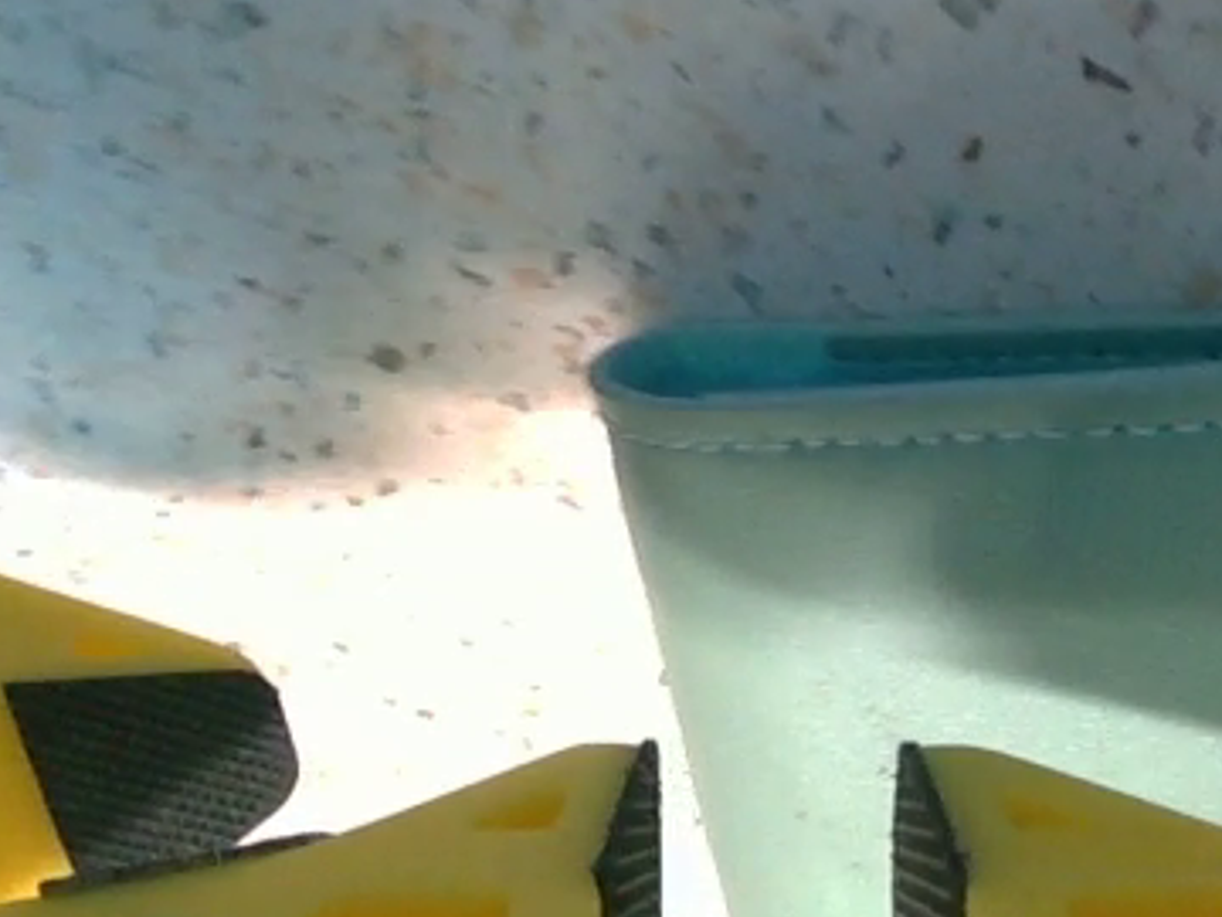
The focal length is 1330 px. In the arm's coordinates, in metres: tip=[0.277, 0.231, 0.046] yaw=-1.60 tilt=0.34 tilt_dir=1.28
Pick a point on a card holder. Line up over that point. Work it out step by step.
Card holder: at (1216, 565)
Spot straight below the gripper: (864, 625)
Offset right in the image ≈ 0.028 m
Offset up in the image ≈ 0.012 m
Image right, in the arm's axes = (cos(yaw), sin(yaw)) = (cos(-1.60), sin(-1.60)) = (-0.029, -1.000)
Image up, in the arm's axes = (-sin(yaw), cos(yaw)) = (1.000, -0.029)
Move = offset right × image right + offset up × image up = 0.028 × (-0.029, -1.000) + 0.012 × (1.000, -0.029) = (0.011, -0.028) m
Target = tip + move = (0.277, 0.231) + (0.011, -0.028) = (0.288, 0.203) m
Distance to move = √(0.011² + (-0.028)²) = 0.030 m
Already lined up (within 0.02 m)? 0.030 ≥ 0.02, so no
